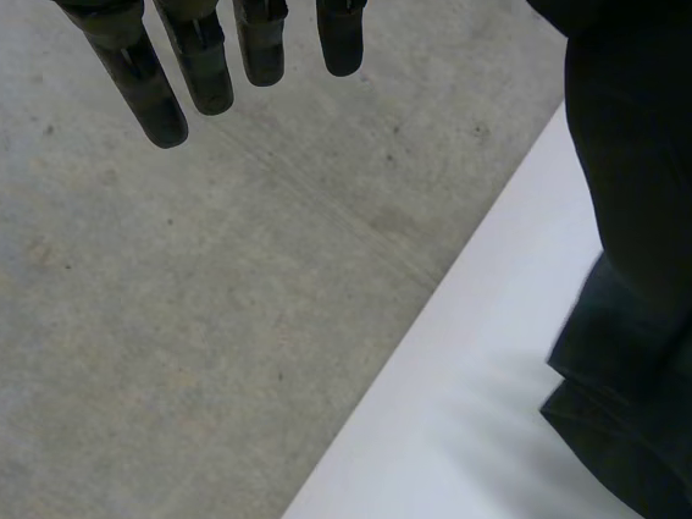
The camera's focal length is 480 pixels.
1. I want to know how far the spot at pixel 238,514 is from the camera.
about 57.2 centimetres
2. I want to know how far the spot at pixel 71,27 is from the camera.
about 56.6 centimetres
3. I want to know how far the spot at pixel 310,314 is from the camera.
about 60.0 centimetres
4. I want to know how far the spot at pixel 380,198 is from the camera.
about 62.5 centimetres
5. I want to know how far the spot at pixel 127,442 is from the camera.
about 55.4 centimetres
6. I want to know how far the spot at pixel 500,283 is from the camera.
about 45.7 centimetres
